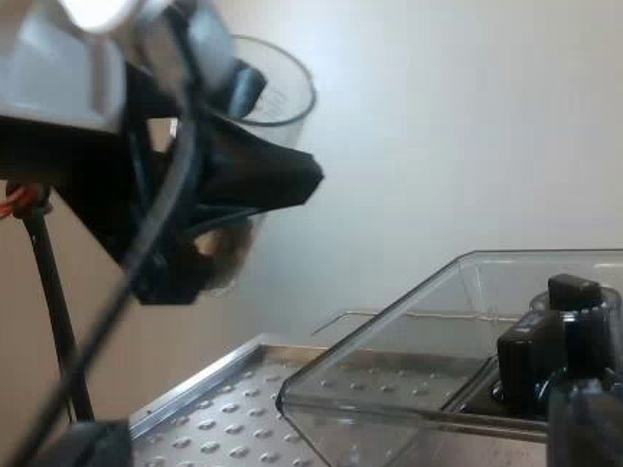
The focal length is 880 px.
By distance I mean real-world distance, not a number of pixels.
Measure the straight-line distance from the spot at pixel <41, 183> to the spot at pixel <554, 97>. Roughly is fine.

36 in

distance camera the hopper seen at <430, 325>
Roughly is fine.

15 in

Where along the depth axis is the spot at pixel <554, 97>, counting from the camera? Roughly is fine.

43 in

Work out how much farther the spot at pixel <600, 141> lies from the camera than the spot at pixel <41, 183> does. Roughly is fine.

31 in

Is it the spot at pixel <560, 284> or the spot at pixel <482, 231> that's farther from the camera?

the spot at pixel <482, 231>

